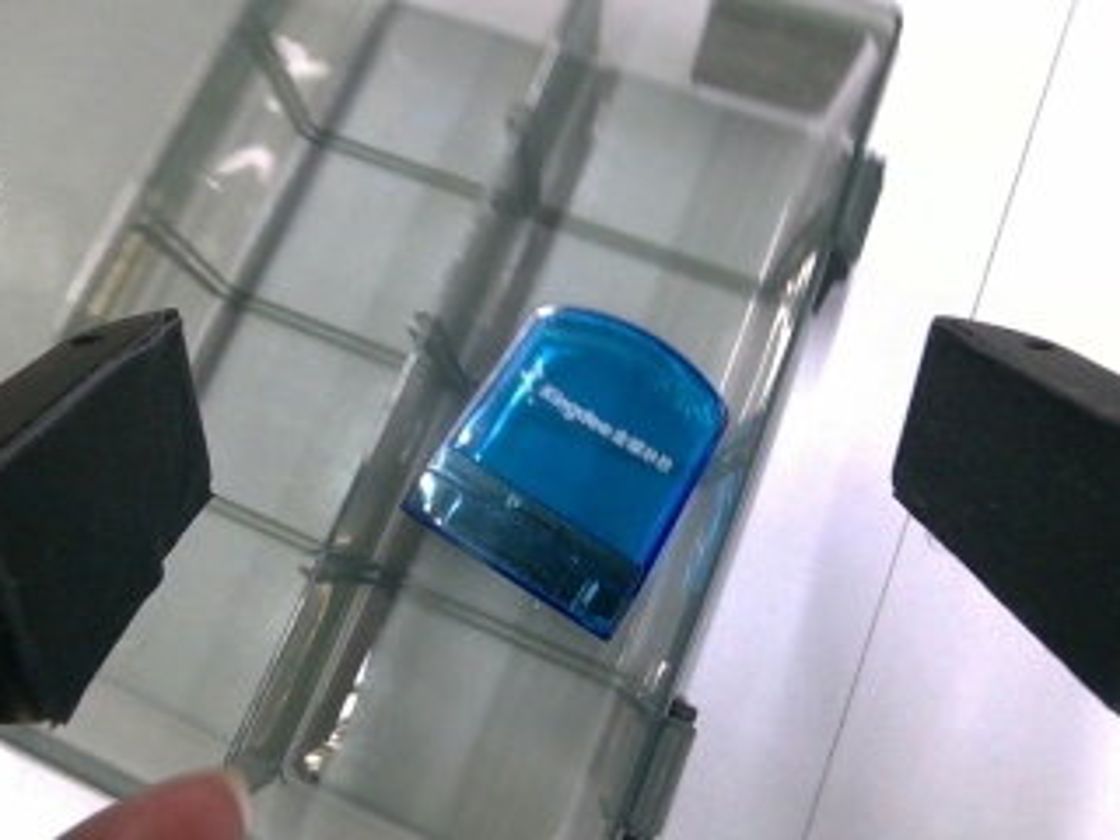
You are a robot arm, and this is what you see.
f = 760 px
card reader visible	yes
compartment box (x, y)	[285, 211]
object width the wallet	not in the image
